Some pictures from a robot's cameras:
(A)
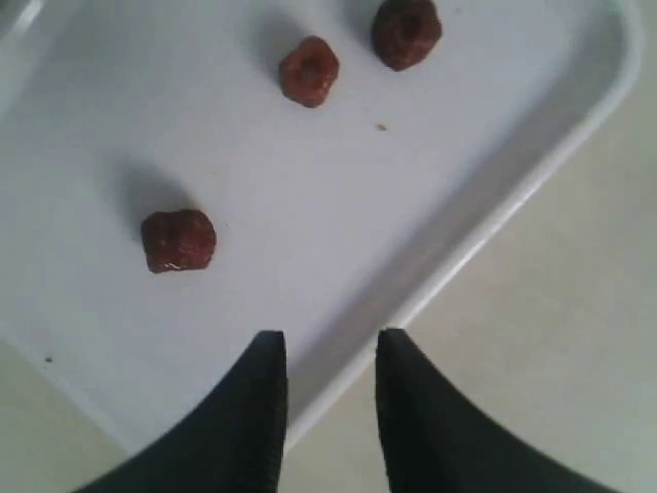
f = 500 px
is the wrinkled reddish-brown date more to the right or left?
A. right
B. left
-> B
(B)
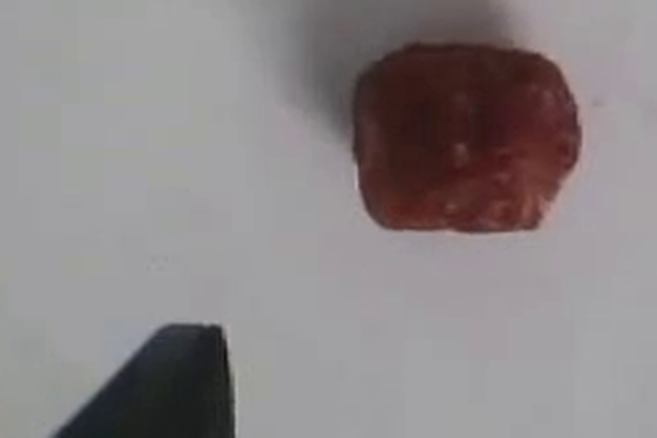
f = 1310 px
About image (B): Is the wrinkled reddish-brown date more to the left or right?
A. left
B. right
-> B
